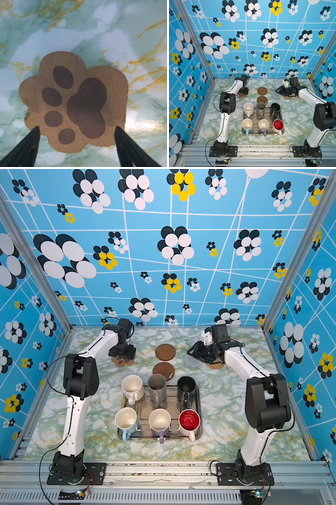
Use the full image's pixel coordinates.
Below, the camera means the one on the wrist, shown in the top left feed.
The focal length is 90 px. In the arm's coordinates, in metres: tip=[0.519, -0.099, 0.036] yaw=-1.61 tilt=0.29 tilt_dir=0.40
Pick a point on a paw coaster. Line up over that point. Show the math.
Paw coaster: pixel (74, 101)
Going straight down, the gripper lands at: (77, 121)
Offset right in the image ≈ -0.003 m
Offset up in the image ≈ 0.023 m
Image right, in the arm's axes = (cos(yaw), sin(yaw)) = (cos(-1.61), sin(-1.61)) = (-0.039, -0.999)
Image up, in the arm's axes = (-sin(yaw), cos(yaw)) = (0.999, -0.039)
Move = offset right × image right + offset up × image up = -0.003 × (-0.039, -0.999) + 0.023 × (0.999, -0.039) = (0.023, 0.002) m
Goal = tip + move = (0.519, -0.099) + (0.023, 0.002) = (0.542, -0.097) m
Distance to move = √(0.023² + 0.002²) = 0.023 m
Lined up already (within 0.02 m)? 0.023 ≥ 0.02, so no
